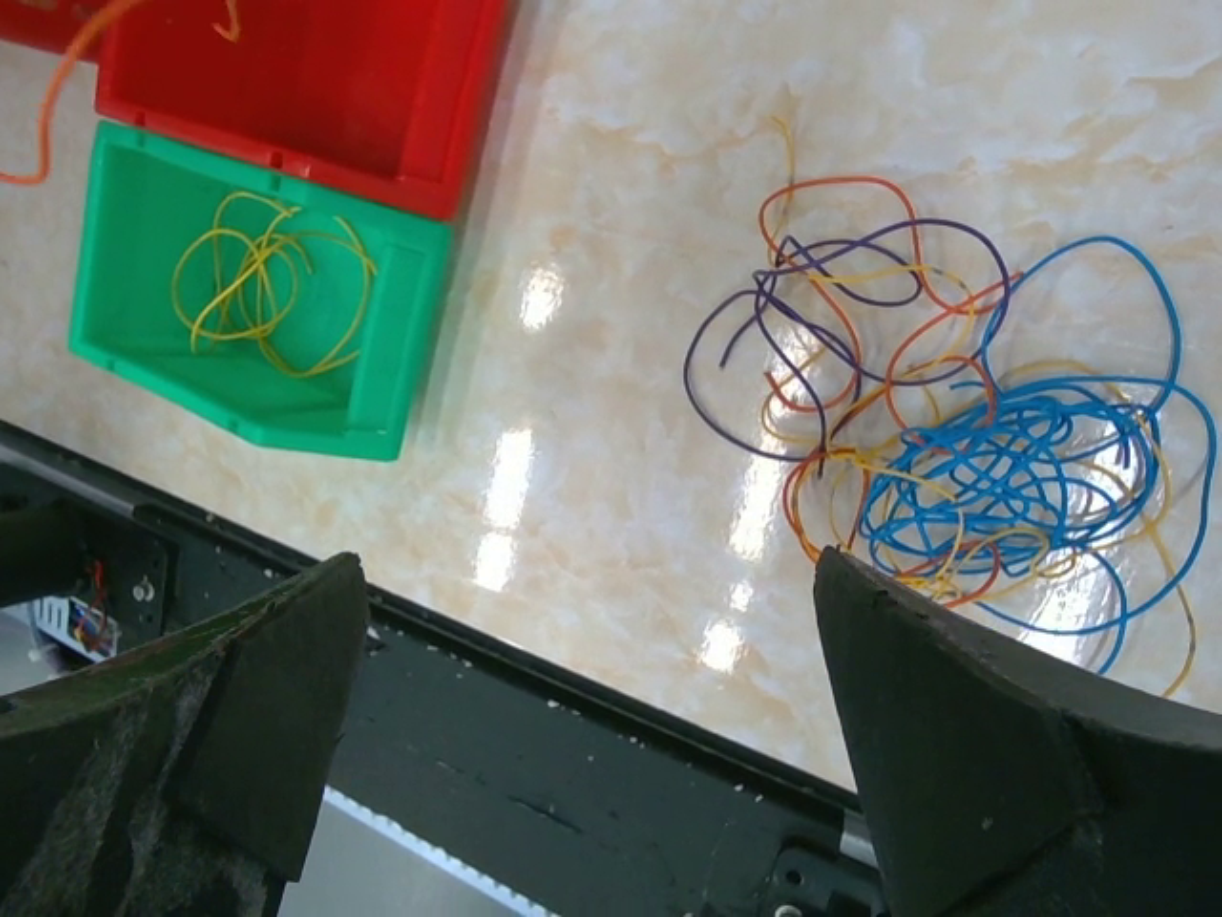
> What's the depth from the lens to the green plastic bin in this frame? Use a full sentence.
The camera is separated from the green plastic bin by 38.9 cm.
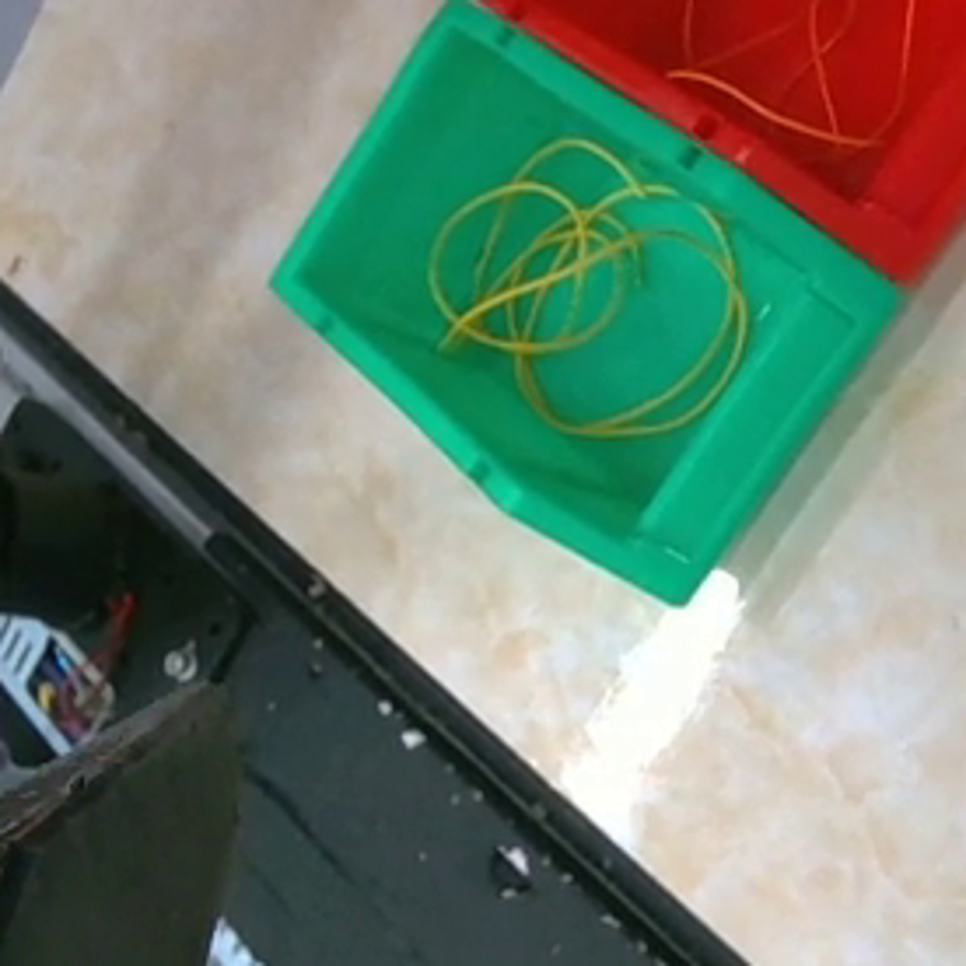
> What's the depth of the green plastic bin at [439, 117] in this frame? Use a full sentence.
The camera is separated from the green plastic bin at [439, 117] by 47.1 cm.
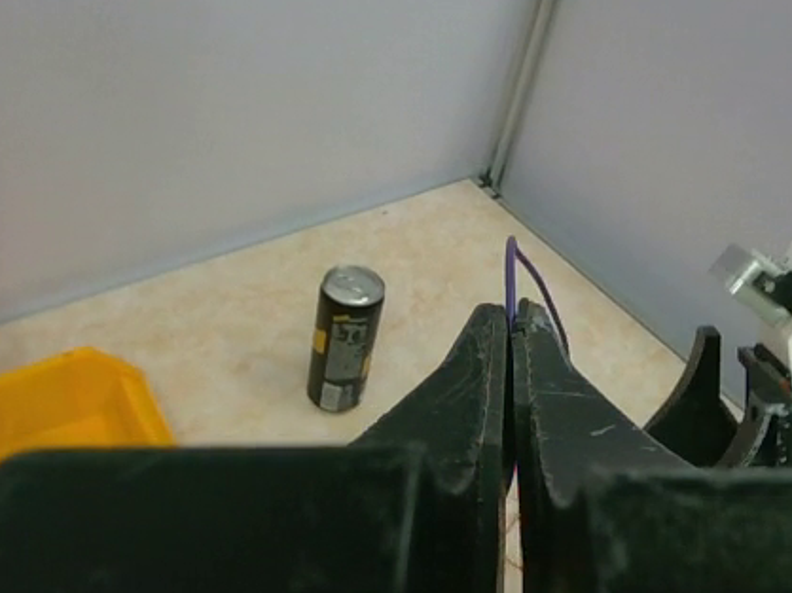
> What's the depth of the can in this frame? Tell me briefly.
The camera is separated from the can by 64.8 cm.
